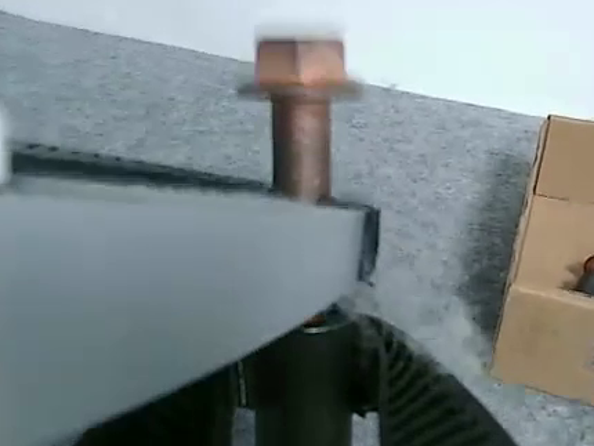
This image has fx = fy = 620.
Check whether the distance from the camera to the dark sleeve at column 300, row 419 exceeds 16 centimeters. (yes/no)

no

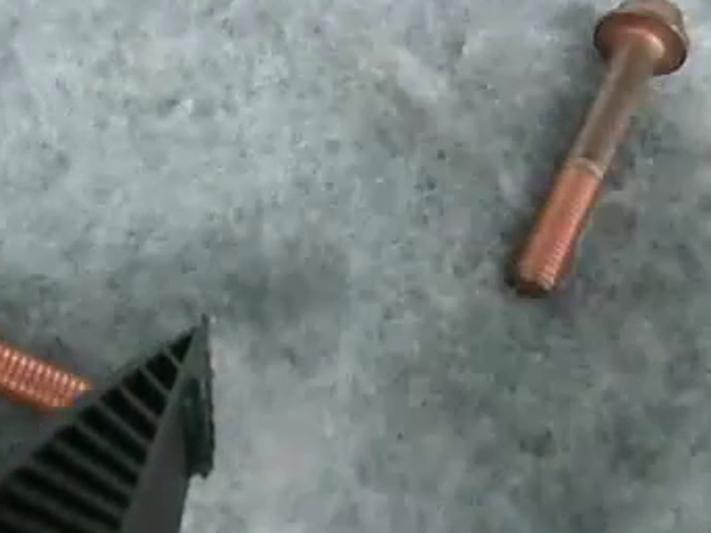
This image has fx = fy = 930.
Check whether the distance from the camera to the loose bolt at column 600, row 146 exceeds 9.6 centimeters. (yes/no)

yes

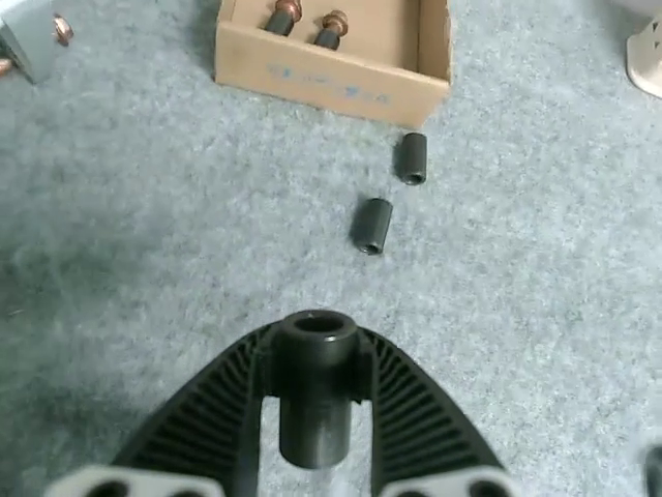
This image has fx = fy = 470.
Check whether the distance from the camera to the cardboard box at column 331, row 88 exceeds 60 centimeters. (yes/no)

no

